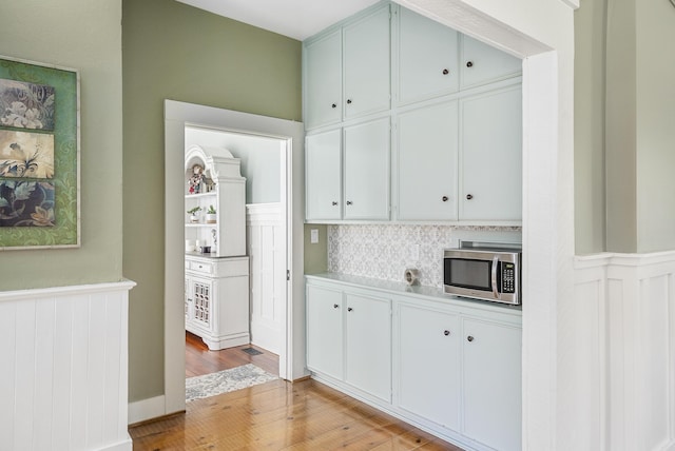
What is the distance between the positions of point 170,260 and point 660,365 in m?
3.12

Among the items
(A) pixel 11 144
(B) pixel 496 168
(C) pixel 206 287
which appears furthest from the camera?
(C) pixel 206 287

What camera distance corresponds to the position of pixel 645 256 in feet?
7.46

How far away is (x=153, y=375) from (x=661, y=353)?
3175 mm

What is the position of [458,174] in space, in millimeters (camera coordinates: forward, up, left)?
(2678, 305, -721)

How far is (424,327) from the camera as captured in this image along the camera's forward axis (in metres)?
2.86

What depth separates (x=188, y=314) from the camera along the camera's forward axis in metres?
5.37

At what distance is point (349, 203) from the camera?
11.4 ft

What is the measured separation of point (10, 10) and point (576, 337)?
3040 millimetres

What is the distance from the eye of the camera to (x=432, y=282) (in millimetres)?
3219

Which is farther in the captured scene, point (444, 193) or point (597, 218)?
point (444, 193)

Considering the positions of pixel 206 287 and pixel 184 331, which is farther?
pixel 206 287

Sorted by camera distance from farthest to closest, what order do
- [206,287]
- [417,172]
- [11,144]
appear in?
[206,287] > [417,172] > [11,144]

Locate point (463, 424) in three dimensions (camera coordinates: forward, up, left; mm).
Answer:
(2627, -1164, -738)

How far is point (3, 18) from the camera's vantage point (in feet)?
6.68

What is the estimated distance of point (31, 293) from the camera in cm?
204

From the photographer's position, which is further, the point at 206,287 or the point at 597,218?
the point at 206,287

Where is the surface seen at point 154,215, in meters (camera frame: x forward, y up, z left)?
(3.17, 0.07, 1.29)

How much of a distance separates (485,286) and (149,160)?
7.81 feet

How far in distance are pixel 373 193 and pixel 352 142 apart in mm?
468

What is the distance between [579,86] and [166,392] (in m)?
3.19

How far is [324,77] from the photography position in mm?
3729

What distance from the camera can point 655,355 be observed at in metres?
2.43
